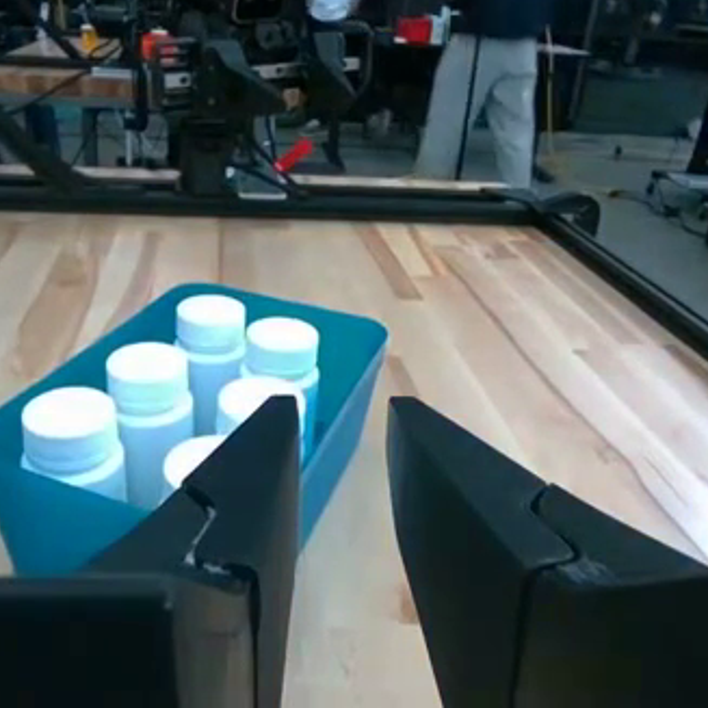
[request] Let's figure out how wide the round cap at pixel column 148, row 364 is. Use millimetres. Number only.
[reply] 32
[request] Compute the depth of the white bottle at pixel column 74, row 455 in camera coordinates. Use millimetres. Number only.
[reply] 262
[request] Work out how far the round cap at pixel column 148, row 364 is from the white bottle at pixel column 74, row 455. Use millimetres. Number only.
[reply] 51
[request] Depth to the round cap at pixel column 148, row 364, please. Use millimetres. Number only.
[reply] 296
